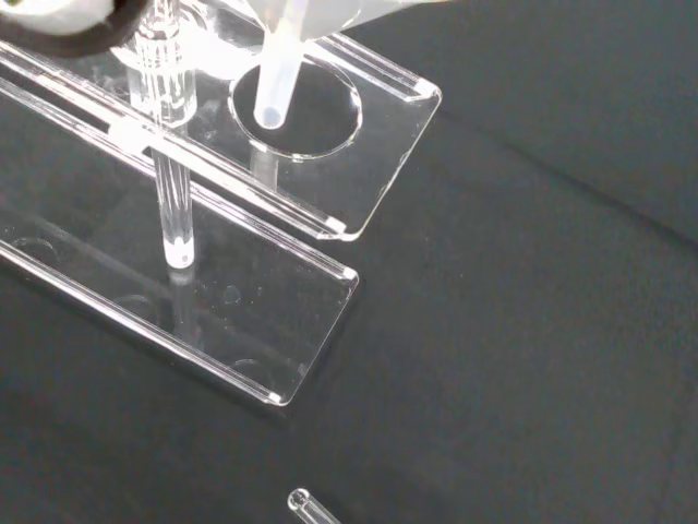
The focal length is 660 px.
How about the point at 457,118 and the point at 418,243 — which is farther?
the point at 457,118

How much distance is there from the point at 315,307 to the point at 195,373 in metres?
0.080

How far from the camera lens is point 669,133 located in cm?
52.2

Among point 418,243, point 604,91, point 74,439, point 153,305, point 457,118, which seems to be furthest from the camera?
point 604,91

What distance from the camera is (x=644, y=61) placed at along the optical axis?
1.814ft

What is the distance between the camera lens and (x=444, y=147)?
476 millimetres

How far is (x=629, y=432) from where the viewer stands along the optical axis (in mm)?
405

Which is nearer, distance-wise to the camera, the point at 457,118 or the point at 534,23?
the point at 457,118

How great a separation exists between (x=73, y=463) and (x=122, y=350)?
6.2 centimetres

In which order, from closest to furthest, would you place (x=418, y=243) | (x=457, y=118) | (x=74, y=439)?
1. (x=74, y=439)
2. (x=418, y=243)
3. (x=457, y=118)

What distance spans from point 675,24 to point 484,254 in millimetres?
311

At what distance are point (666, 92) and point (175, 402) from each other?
1.466 feet

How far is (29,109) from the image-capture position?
1.402 feet

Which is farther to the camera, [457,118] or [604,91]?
[604,91]

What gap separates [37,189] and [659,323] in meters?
0.402

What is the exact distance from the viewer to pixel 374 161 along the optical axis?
0.234m

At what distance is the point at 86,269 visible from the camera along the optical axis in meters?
0.388

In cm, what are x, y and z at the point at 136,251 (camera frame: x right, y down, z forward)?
(-12.8, -0.7, 39.8)

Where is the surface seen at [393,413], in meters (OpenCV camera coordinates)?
(0.024, 0.086, 0.383)

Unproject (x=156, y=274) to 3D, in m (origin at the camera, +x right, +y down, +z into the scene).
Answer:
(-0.115, 0.007, 0.394)

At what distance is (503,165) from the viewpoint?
47.8 centimetres

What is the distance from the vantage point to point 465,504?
0.368m

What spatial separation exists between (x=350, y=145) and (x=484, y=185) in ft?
0.820
